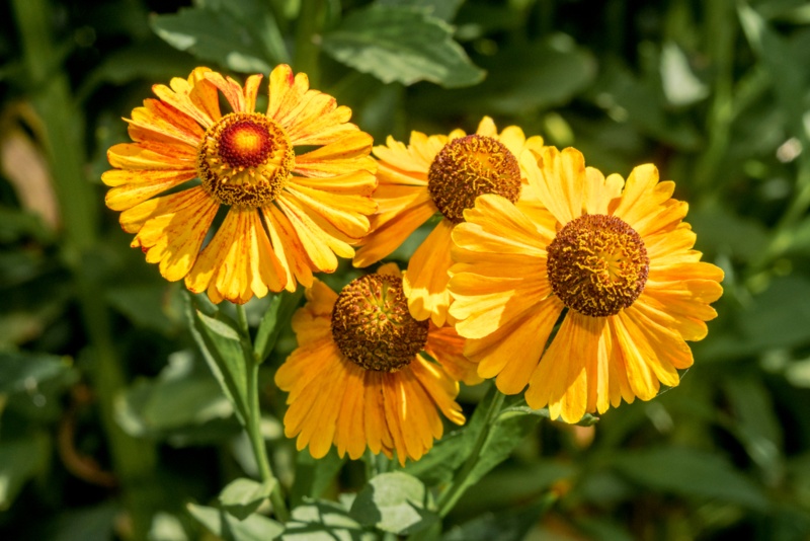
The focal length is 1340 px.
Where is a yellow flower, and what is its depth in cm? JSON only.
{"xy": [243, 182], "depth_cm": 25.9}
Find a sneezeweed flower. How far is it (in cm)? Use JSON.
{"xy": [582, 283], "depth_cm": 25.8}
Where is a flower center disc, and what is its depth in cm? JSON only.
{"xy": [597, 264], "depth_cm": 25.4}
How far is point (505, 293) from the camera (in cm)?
25.8
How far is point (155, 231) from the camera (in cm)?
25.1
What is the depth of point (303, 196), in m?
0.261
